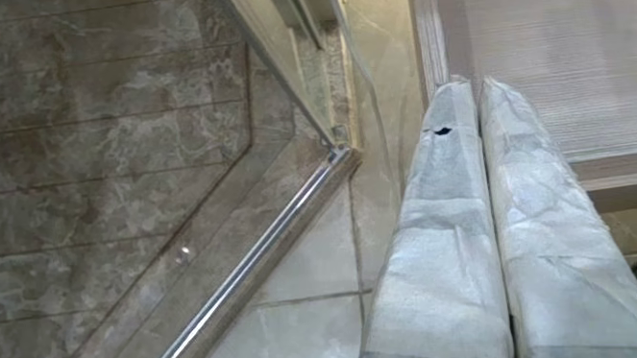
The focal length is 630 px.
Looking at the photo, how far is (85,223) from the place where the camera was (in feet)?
2.491

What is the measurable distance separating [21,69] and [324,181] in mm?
402

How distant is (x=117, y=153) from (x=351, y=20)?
0.327 m

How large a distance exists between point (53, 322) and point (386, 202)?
0.388 m

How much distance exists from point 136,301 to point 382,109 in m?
0.356

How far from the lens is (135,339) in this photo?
28.56 inches

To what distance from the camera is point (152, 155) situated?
0.765 metres

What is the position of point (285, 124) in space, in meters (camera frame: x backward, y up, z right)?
(-0.750, 0.064, -0.038)

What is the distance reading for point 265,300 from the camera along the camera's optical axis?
742 mm

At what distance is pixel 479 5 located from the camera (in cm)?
52.2

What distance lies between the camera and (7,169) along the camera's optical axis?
0.787 m

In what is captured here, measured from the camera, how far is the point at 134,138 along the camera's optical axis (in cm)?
77.3

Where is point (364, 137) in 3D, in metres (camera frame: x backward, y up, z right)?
(-0.771, 0.050, 0.058)

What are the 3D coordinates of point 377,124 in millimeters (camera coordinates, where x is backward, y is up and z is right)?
(-773, 67, 73)

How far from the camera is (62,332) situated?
2.420ft

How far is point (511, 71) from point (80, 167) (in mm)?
517

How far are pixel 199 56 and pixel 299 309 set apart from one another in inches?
12.97

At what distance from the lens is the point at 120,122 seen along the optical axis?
0.780m
